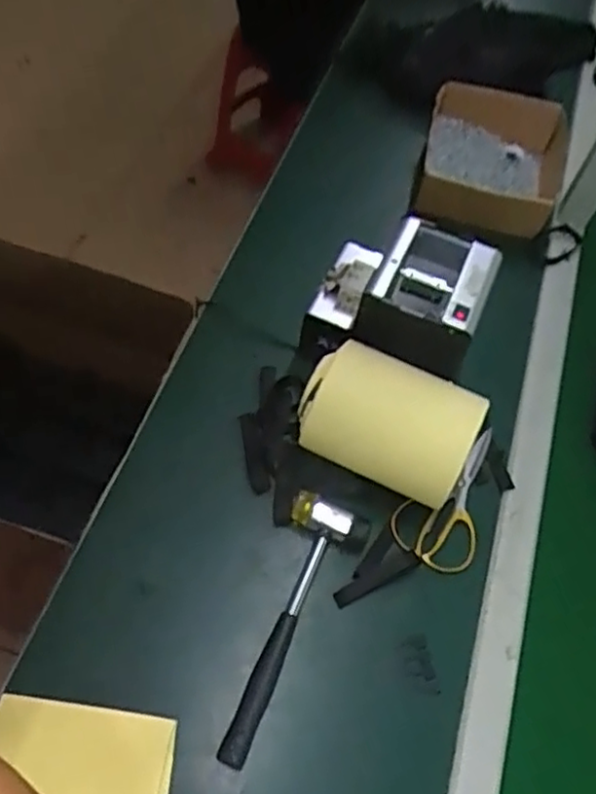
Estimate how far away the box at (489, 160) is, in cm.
93.4
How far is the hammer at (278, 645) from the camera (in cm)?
64.2
